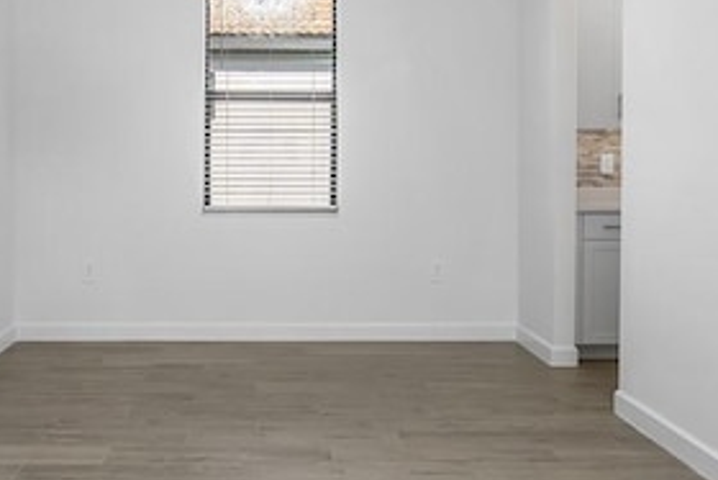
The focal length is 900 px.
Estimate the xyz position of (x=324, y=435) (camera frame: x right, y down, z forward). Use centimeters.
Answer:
(-15, 80, 380)

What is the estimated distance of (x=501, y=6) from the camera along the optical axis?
18.9 ft

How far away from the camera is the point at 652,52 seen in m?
3.76

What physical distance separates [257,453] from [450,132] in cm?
289

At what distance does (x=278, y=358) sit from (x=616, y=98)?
2564mm

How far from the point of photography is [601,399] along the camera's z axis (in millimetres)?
4507

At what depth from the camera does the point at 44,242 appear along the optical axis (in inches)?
218

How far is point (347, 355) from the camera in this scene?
5381mm

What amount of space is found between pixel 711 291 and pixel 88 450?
94.0 inches

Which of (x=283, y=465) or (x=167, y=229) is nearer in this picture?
(x=283, y=465)

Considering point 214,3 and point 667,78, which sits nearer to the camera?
point 667,78

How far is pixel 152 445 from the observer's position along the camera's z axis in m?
3.58

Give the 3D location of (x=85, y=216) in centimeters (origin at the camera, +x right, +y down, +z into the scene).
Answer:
(-174, -15, 556)

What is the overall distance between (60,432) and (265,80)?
2.77 meters

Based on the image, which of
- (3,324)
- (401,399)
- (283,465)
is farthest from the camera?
(3,324)

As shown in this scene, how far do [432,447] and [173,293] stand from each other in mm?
2524

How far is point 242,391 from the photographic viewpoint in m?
4.47

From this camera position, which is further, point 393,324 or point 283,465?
point 393,324

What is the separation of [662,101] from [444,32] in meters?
2.29

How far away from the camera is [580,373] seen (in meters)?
5.08

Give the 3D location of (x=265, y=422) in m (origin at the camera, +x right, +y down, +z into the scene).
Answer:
(-0.42, 0.79, 3.96)

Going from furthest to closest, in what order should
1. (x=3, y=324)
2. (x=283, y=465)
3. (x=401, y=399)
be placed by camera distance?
(x=3, y=324), (x=401, y=399), (x=283, y=465)

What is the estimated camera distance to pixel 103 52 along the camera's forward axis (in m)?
5.49
